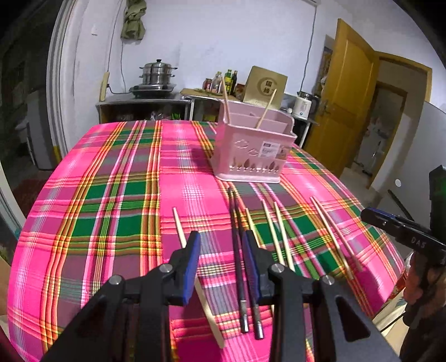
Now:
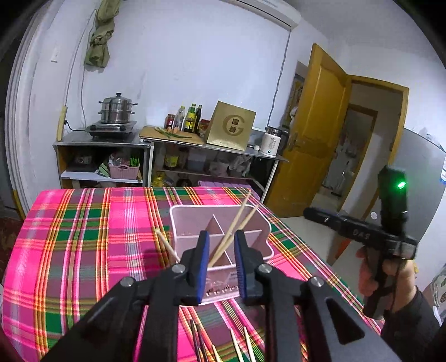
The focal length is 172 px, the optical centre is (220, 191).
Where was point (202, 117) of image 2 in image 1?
[238, 82]
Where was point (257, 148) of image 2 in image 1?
[290, 110]
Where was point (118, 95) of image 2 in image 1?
[158, 61]
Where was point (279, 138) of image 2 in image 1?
[310, 102]
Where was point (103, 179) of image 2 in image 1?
hidden
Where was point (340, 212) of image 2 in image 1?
[369, 189]
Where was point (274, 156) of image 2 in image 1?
[305, 118]
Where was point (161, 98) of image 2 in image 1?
[198, 64]
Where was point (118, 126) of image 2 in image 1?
[160, 86]
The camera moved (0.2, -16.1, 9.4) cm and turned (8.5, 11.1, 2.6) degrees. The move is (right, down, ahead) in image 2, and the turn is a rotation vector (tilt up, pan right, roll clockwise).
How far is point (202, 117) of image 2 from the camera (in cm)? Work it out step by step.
In image 1: (238, 82)
Lens distortion: too large to triangulate
Depth ≈ 145.5 cm
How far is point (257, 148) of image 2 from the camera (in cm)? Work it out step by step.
In image 1: (290, 110)
Lens distortion: too large to triangulate
Depth ≈ 140.0 cm
